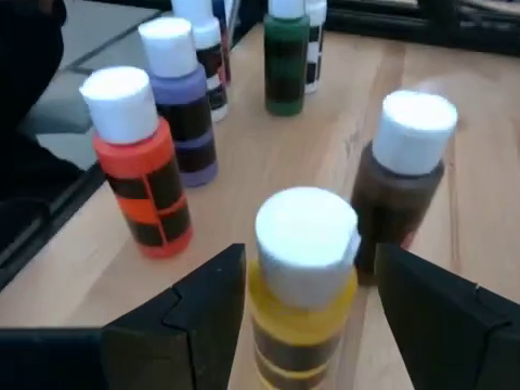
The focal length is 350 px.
To reach the white cap at pixel x=307, y=221, the brown bottle at pixel x=400, y=167 would have to move horizontally in the image, toward the left.
To come in line with the gripper, the orange bottle at pixel x=133, y=142 has to travel across the image to the right.
The vertical direction in the image that takes the gripper away from the orange bottle at pixel x=133, y=142 is down.
In this photo, the way the brown bottle at pixel x=400, y=167 must go, left or right, to reach the purple bottle at pixel x=177, y=70 is left.
the depth move for the orange bottle at pixel x=133, y=142 to reach the white cap at pixel x=307, y=221, relative to the camera, is closer
the depth move for the white cap at pixel x=307, y=221 to reach the purple bottle at pixel x=177, y=70, relative to the camera, is farther
